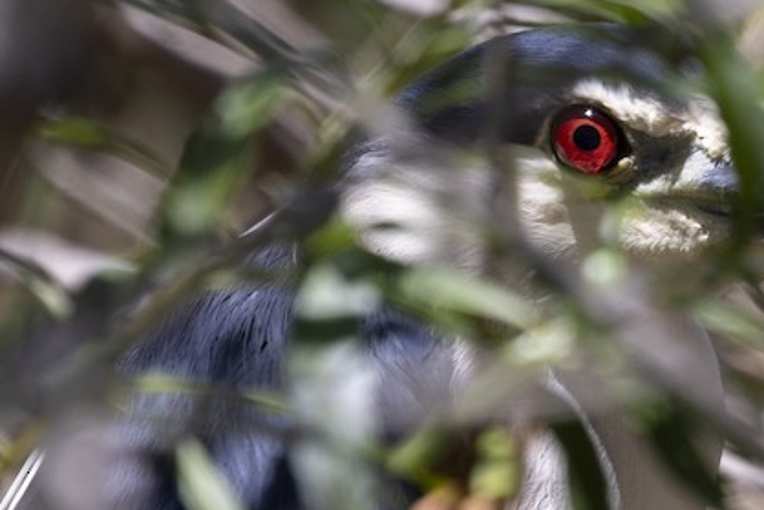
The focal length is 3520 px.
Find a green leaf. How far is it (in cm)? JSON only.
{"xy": [222, 156], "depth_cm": 58.0}
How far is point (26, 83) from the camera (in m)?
0.450
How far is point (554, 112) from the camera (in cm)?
70.1
